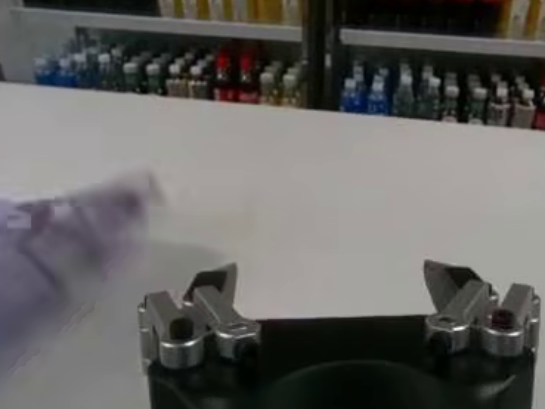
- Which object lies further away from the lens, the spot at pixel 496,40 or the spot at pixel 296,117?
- The spot at pixel 496,40
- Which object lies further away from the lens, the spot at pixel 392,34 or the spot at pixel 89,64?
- The spot at pixel 89,64
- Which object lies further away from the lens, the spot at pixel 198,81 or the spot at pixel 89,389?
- The spot at pixel 198,81
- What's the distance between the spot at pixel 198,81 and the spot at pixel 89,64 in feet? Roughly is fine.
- Around 1 foot
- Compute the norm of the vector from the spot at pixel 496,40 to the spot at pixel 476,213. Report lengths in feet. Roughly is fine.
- Around 3 feet
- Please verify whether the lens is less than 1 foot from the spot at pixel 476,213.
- No
